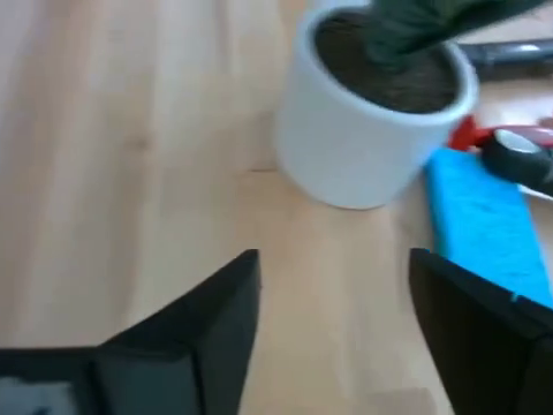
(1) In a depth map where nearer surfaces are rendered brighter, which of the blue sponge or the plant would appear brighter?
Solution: the plant
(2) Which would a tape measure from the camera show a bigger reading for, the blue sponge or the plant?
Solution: the blue sponge
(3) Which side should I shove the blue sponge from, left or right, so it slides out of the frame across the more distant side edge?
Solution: right
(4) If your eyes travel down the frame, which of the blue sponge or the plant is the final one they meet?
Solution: the blue sponge
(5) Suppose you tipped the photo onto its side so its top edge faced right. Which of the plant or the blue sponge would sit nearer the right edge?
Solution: the plant
